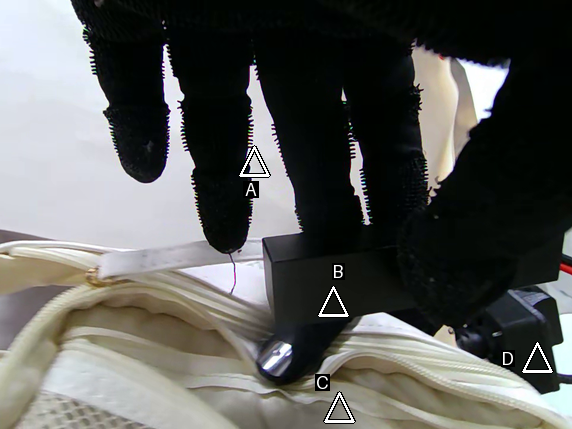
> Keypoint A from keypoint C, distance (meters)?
0.473
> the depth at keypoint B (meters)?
0.107
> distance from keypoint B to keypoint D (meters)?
0.099
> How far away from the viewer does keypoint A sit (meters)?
0.573
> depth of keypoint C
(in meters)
0.142
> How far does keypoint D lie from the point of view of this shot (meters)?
0.138
